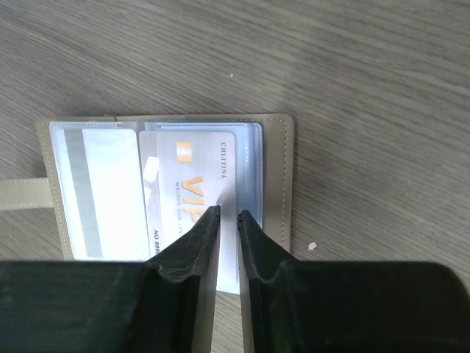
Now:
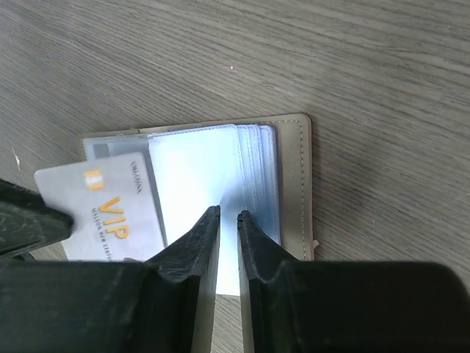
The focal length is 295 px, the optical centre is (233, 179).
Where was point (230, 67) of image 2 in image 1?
[230, 75]
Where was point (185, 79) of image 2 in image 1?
[182, 84]
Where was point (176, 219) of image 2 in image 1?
[173, 226]
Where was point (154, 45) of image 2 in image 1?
[147, 48]
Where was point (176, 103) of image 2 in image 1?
[170, 108]
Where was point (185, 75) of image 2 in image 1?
[182, 81]
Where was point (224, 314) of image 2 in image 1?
[218, 318]
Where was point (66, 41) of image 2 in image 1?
[43, 38]
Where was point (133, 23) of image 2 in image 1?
[123, 24]
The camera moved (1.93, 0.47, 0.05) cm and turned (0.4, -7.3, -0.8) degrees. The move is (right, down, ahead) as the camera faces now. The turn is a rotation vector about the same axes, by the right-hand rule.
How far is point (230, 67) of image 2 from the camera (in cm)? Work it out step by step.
Same point in image 1: (230, 75)
Lens distortion: small
Without the rotation = (230, 75) rotated by (-0.4, 7.3, 0.8) degrees = (269, 77)
Disparity in x = 269 - 230 = 39 px
Pixels from centre = 269 - 233 = 36 px
Depth = (focal length · move right - pixels from centre · move ahead) / disparity = (295 · 1.93 - 36 · 0.05) / 39 = (569.35 - 1.8) / 39 = 567.55 / 39 = 14.6 cm
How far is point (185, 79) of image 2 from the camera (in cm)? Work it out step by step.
Same point in image 1: (182, 84)
Lens distortion: small
Without the rotation = (182, 84) rotated by (-0.4, 7.3, 0.8) degrees = (221, 87)
Disparity in x = 221 - 185 = 36 px
Pixels from centre = 221 - 233 = -12 px
Depth = (focal length · move right - pixels from centre · move ahead) / disparity = (295 · 1.93 - (-12) · 0.05) / 36 = (569.35 - (-0.6)) / 36 = 569.95 / 36 = 15.8 cm
